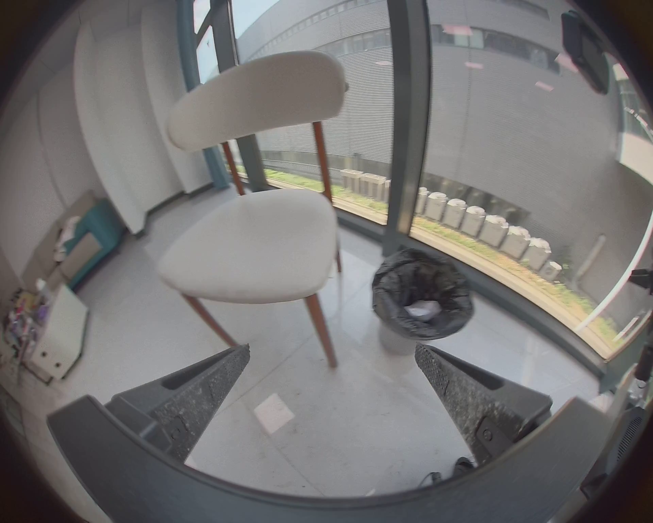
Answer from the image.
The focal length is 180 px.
- foreground pick, the point at (176, 217) vs the point at (438, 271): the point at (438, 271)
- camera distance the point at (214, 200) minus the point at (467, 299): 135 cm
- the point at (253, 205) depth: 43 cm
- the point at (450, 194) depth estimate: 61 cm
- distance from camera to the point at (255, 393): 47 cm
- the point at (438, 271) → the point at (176, 217) length: 237 cm
